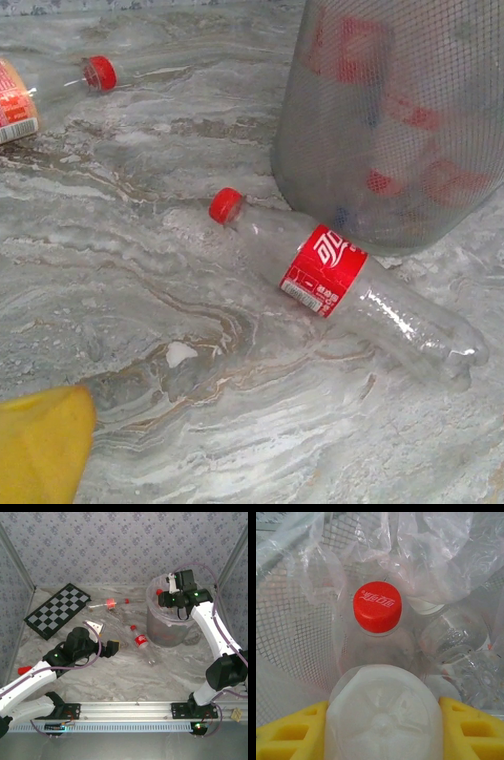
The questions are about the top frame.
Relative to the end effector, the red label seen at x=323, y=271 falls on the right.
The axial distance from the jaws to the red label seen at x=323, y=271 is 201mm.
